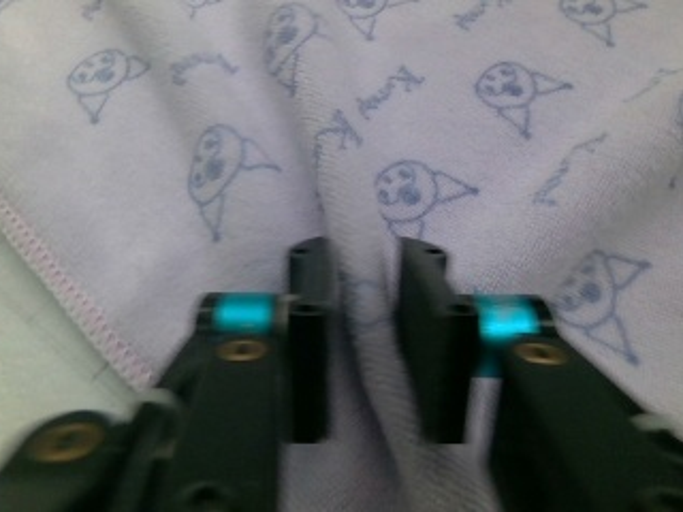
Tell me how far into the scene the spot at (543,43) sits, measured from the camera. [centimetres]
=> about 16 centimetres
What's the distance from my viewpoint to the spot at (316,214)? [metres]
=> about 0.11 metres
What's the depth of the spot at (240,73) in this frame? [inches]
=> about 5 inches
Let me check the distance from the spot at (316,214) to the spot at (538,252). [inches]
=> about 2 inches
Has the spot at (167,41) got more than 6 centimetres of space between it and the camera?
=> yes
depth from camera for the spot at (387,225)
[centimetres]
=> about 11 centimetres
